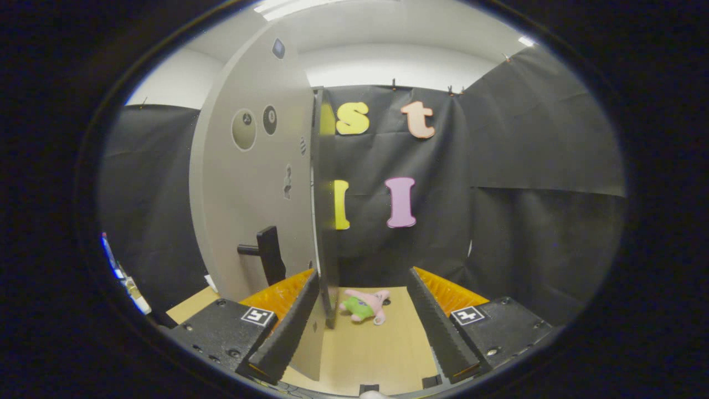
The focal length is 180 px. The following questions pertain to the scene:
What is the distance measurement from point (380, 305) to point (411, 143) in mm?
909

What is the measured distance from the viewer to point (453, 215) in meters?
0.887

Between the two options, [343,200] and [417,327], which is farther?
[343,200]

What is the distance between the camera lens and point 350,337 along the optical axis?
50.2cm

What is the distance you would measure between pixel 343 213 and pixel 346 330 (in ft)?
2.161

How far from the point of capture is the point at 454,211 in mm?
884

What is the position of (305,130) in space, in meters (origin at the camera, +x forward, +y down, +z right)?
(0.361, -0.196, -0.121)

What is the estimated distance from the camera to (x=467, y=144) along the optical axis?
82.9 cm

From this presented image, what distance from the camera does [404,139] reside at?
877 millimetres

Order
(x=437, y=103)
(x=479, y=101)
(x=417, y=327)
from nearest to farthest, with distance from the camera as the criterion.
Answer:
(x=417, y=327), (x=479, y=101), (x=437, y=103)

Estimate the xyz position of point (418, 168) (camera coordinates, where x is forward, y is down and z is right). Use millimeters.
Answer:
(886, -226, 304)

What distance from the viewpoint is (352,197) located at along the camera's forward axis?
3.098 ft

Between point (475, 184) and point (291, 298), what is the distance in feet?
3.232

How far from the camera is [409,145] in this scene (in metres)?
0.881

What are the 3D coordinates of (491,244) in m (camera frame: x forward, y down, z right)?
(0.702, 0.213, 0.647)

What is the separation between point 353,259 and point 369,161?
619mm

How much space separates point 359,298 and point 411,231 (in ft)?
1.568

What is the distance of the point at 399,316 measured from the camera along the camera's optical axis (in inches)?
24.74

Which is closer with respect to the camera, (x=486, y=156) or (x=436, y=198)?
(x=486, y=156)

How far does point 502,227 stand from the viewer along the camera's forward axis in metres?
0.640

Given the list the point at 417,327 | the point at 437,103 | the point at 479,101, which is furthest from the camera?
the point at 437,103

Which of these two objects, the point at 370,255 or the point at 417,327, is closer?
the point at 417,327

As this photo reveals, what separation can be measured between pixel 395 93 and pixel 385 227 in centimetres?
89.4
